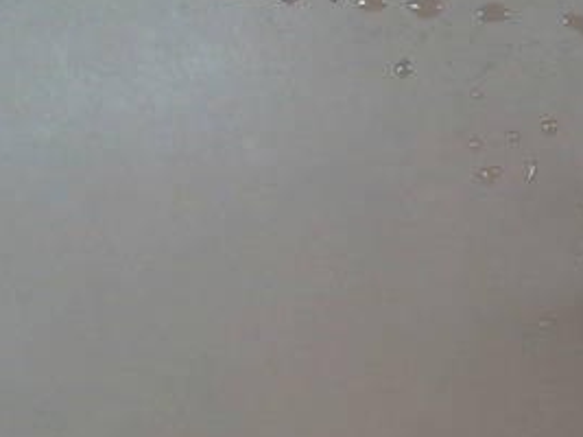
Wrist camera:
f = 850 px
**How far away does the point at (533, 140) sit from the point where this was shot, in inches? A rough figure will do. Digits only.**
23

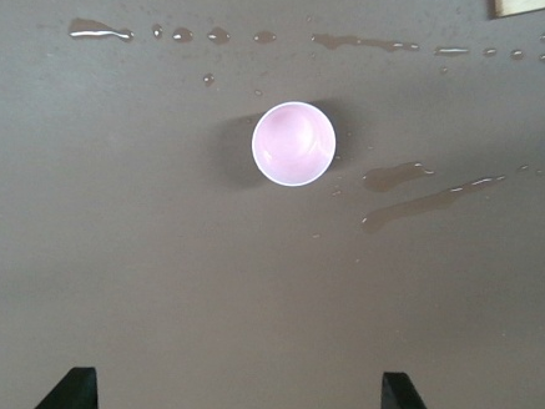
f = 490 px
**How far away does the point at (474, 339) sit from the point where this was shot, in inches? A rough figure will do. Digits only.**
24

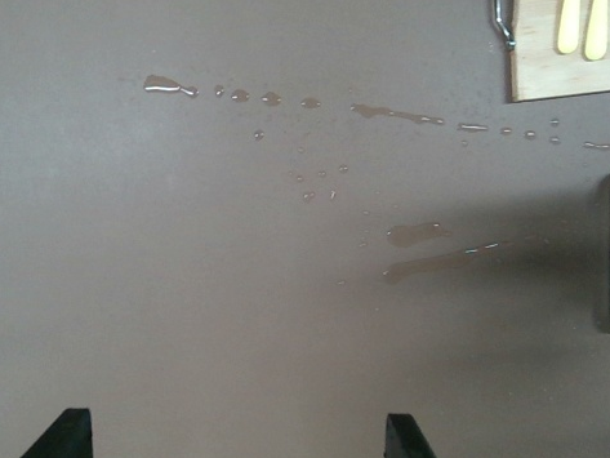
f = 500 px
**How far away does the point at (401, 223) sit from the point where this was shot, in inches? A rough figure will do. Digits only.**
25

